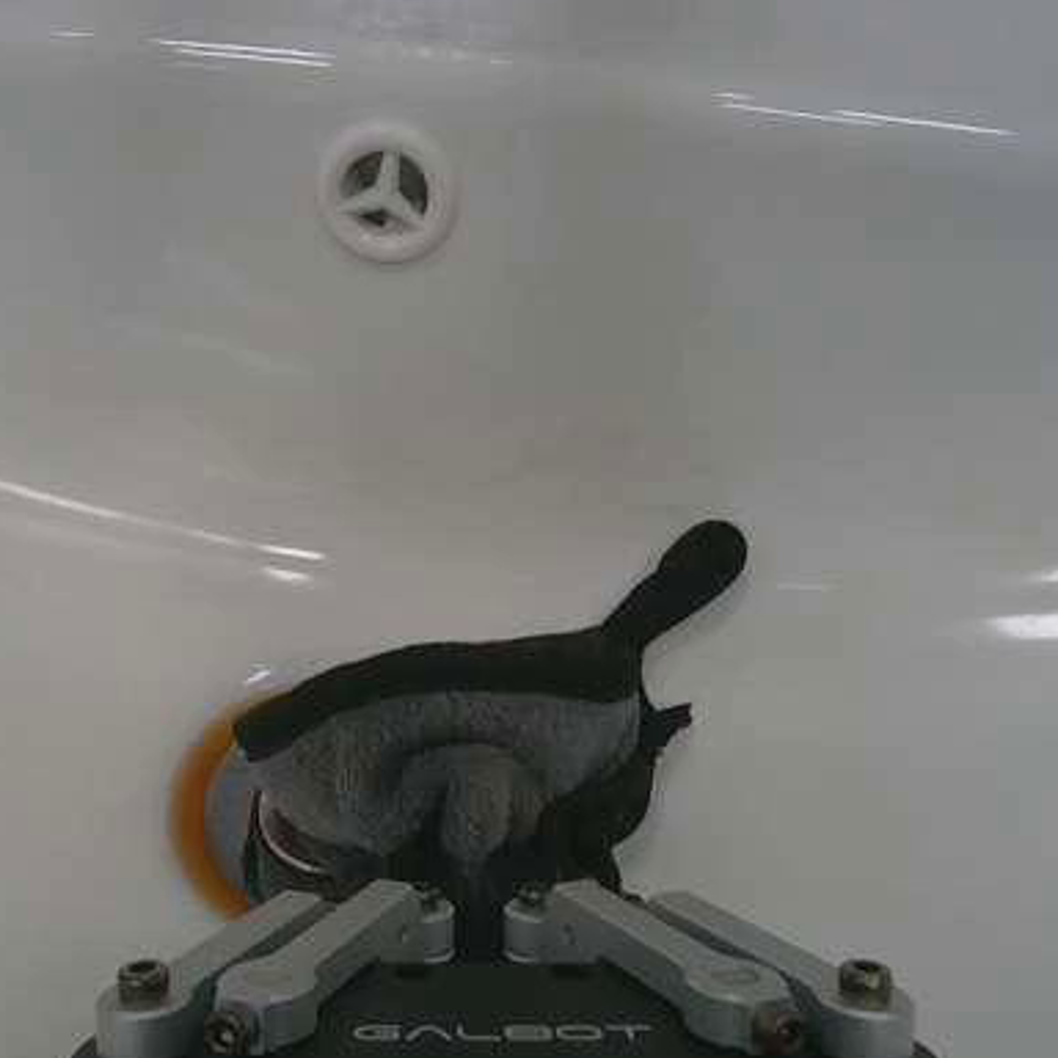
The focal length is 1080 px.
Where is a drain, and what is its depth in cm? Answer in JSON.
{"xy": [384, 172], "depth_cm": 22.1}
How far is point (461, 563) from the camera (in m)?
0.266
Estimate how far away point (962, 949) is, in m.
0.230
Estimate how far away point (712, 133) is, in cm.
21.2
